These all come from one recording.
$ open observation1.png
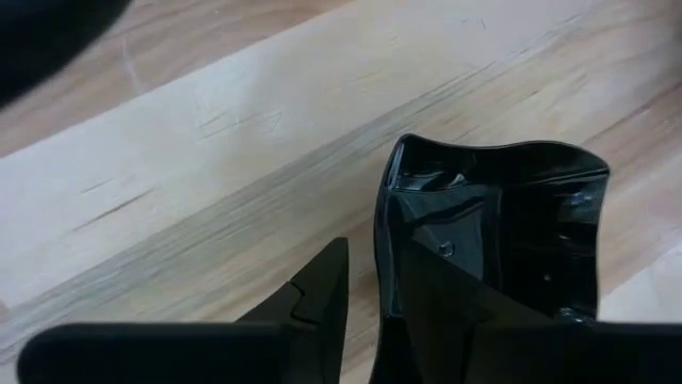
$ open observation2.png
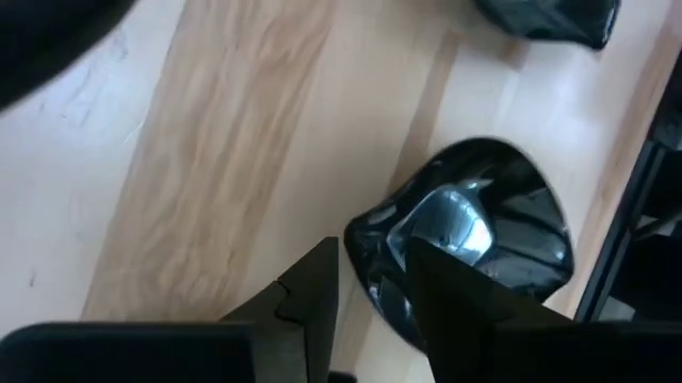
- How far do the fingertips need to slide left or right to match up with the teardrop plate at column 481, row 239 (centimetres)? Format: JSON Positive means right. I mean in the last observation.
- {"right_cm": 4.2}
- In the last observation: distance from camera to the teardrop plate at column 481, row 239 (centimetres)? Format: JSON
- {"result_cm": 13.1}
